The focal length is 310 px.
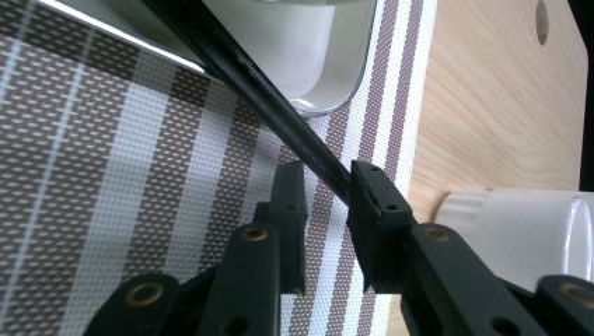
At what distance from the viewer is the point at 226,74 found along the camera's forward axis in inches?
2.88

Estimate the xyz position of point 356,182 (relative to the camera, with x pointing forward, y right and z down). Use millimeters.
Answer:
(90, 18, 4)

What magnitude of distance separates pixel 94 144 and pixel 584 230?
244 mm

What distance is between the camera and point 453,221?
181 millimetres

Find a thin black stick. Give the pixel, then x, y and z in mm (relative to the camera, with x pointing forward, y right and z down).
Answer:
(245, 77), at (75, -13, -22)

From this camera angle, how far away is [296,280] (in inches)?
2.78

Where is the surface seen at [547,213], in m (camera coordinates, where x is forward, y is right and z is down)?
(0.151, 0.125, 0.023)

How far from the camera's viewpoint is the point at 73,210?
0.268 feet

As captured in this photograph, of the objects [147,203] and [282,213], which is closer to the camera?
[282,213]

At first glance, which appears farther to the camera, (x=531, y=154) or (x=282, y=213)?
(x=531, y=154)

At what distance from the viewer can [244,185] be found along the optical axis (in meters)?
0.113

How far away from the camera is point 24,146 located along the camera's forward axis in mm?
75

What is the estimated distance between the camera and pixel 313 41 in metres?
0.128

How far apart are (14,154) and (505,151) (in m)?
0.328

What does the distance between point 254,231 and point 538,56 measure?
1.327 ft

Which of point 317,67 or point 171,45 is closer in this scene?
point 171,45

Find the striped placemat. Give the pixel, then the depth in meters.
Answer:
(105,174), 0.086 meters

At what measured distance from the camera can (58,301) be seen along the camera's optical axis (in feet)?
0.262

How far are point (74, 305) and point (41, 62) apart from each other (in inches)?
2.56

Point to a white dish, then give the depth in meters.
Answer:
[314, 56], 0.129 meters
